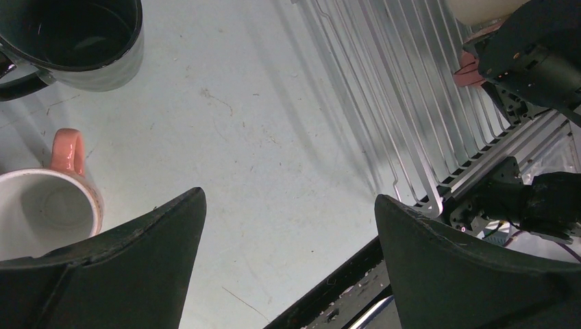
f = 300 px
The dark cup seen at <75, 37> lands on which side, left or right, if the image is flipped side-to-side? right
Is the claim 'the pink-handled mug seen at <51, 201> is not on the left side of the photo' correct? no
